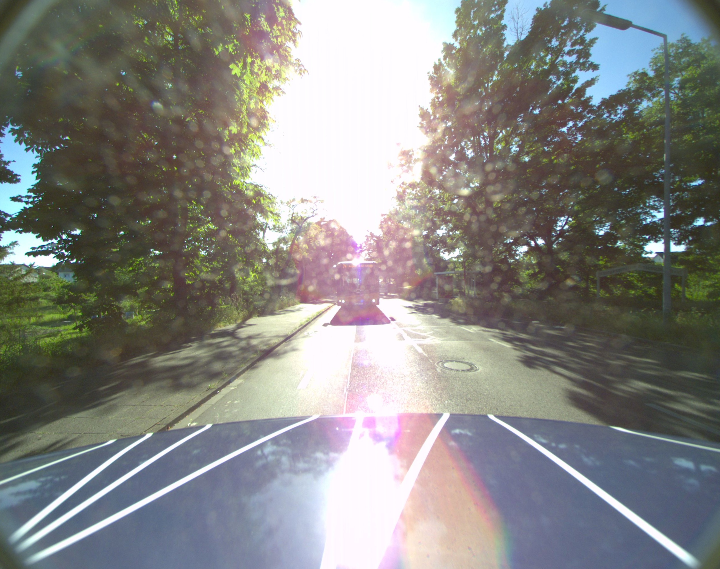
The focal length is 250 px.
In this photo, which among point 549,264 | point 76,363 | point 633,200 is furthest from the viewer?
point 549,264

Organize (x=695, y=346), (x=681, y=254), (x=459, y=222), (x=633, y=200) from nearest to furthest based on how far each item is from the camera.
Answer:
(x=695, y=346) → (x=633, y=200) → (x=681, y=254) → (x=459, y=222)

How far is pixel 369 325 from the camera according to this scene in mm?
10317

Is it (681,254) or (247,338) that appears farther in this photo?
(681,254)

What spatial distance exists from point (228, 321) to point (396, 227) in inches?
906

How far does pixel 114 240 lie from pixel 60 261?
1.68m

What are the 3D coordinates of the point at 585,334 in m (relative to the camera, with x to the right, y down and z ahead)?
(6.88, 1.45, 7.75)

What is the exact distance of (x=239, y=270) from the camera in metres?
11.6

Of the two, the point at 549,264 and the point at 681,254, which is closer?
the point at 681,254

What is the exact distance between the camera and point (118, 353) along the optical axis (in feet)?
17.7

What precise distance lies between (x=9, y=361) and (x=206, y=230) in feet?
26.5

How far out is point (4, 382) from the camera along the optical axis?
3.85 m

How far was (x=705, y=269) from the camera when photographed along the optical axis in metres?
15.5

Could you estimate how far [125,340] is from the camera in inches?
231

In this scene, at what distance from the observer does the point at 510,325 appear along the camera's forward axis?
9.80 metres

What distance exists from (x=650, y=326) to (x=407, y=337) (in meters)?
6.06

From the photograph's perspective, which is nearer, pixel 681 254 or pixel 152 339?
pixel 152 339

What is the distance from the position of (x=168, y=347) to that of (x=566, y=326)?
12128 millimetres

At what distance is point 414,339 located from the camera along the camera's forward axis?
7.71 m

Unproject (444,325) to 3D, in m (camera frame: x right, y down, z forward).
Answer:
(3.33, 1.53, 10.20)

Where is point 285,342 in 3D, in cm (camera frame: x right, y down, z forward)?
(-220, 162, 735)

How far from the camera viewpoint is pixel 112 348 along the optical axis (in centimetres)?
538

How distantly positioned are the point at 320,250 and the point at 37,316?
4142 cm
